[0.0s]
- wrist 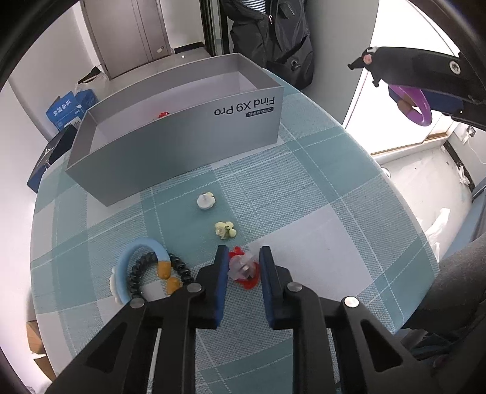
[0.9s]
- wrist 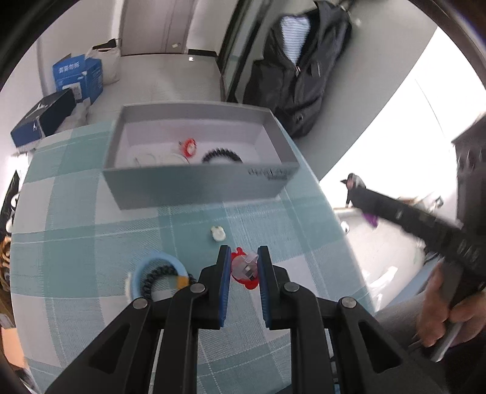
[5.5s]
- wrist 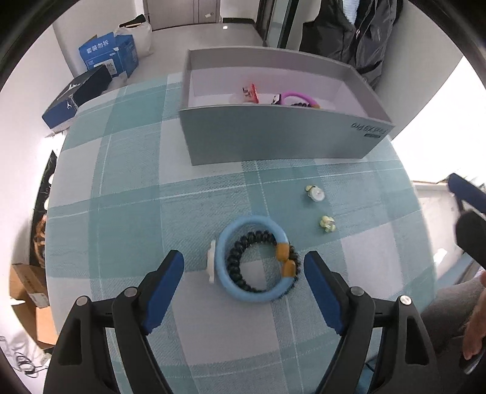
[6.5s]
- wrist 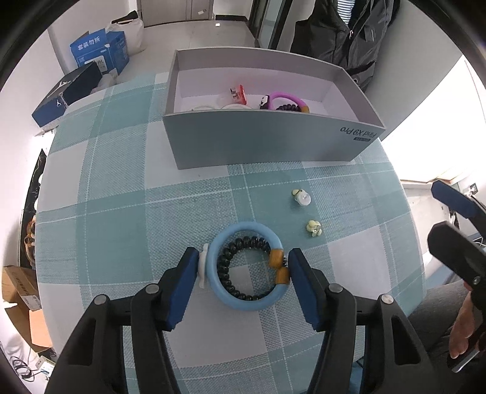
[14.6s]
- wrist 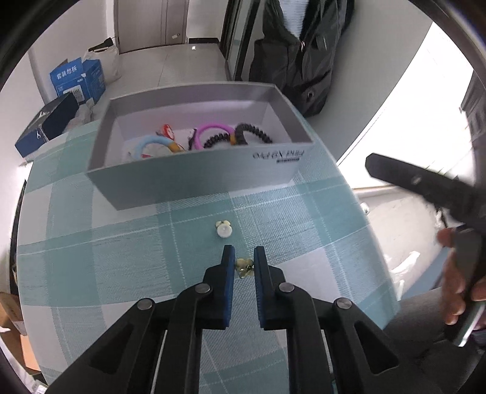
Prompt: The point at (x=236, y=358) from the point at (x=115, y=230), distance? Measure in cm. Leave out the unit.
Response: 15.4

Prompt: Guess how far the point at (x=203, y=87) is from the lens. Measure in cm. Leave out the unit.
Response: 16.2

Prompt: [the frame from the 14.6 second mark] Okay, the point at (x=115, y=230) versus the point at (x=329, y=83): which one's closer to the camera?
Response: point at (x=115, y=230)

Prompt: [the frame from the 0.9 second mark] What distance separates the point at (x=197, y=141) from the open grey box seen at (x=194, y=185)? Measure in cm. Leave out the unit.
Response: 9.6

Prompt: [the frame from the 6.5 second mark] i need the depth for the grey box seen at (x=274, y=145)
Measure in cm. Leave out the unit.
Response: 13.7

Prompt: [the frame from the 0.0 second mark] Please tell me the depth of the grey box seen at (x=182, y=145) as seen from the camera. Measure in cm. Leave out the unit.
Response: 13.2

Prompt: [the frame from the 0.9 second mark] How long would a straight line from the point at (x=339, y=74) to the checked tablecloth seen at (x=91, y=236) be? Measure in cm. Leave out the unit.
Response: 56.9

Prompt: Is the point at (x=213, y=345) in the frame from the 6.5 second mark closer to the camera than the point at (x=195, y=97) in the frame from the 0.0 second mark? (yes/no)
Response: yes

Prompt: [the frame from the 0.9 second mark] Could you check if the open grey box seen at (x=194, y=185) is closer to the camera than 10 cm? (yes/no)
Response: no

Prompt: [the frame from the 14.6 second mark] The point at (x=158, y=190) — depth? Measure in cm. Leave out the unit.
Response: 14.3

